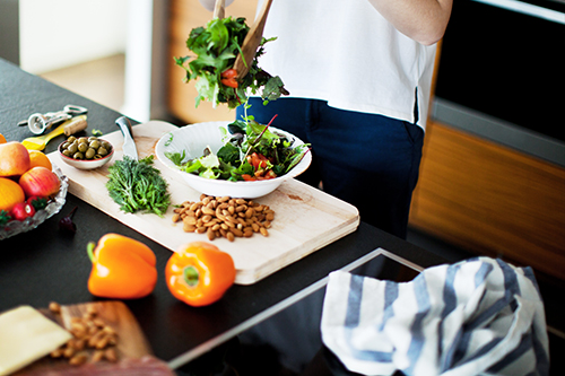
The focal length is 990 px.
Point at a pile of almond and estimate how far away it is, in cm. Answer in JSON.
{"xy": [224, 217], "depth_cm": 172.9}
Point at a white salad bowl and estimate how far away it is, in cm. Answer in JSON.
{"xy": [214, 140], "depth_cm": 197.3}
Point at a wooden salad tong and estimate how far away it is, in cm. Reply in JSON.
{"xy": [260, 19], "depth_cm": 174.3}
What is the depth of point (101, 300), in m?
1.553
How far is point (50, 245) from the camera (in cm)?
167.4
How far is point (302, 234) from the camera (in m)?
1.724
